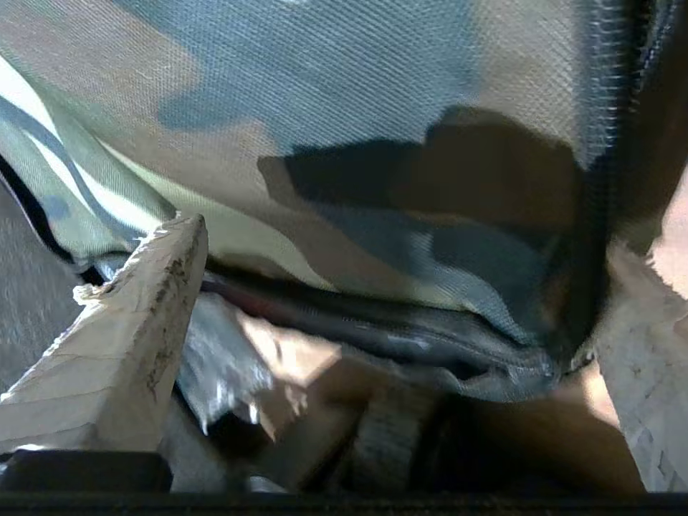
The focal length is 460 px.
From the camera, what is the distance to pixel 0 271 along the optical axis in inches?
21.88

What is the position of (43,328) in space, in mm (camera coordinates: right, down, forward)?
(-395, 93, 602)

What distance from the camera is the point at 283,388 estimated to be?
623 mm

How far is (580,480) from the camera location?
0.446 m

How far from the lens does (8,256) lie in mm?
560

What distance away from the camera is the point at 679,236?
266mm

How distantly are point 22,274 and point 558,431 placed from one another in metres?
0.634

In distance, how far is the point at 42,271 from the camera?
0.592 meters

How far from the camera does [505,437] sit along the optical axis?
1.555ft

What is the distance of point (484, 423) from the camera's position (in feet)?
1.550

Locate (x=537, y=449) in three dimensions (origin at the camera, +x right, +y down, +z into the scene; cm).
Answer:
(19.1, 19.0, 45.6)

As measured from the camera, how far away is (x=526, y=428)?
1.465ft

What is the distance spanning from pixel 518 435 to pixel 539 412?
0.168ft

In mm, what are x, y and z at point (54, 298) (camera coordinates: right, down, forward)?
(-383, 54, 608)
